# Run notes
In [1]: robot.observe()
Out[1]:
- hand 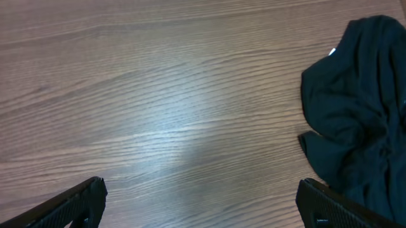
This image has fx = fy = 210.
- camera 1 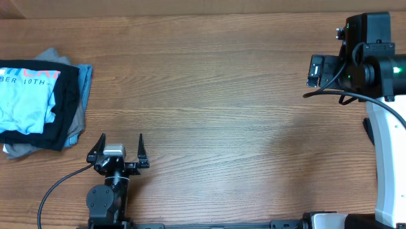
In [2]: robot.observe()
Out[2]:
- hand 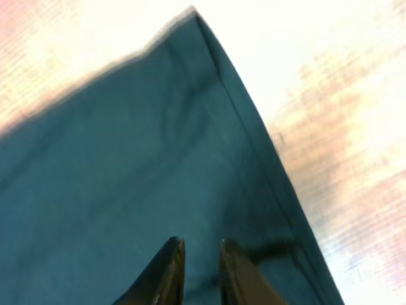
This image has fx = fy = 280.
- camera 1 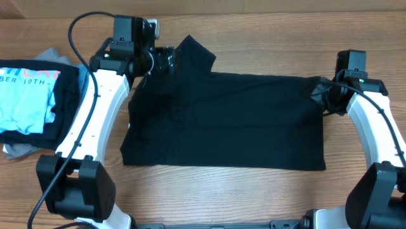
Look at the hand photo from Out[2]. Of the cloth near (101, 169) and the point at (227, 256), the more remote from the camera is the cloth near (101, 169).
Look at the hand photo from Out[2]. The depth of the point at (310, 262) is 196 millimetres.
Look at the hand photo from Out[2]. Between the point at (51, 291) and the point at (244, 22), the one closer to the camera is the point at (244, 22).
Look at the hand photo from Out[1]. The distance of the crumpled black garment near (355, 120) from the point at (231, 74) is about 262 millimetres.
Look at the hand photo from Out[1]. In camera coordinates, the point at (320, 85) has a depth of 412 millimetres.
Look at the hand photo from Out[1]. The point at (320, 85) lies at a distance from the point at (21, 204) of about 594 millimetres.
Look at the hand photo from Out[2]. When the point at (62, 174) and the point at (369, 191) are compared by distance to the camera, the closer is the point at (369, 191).
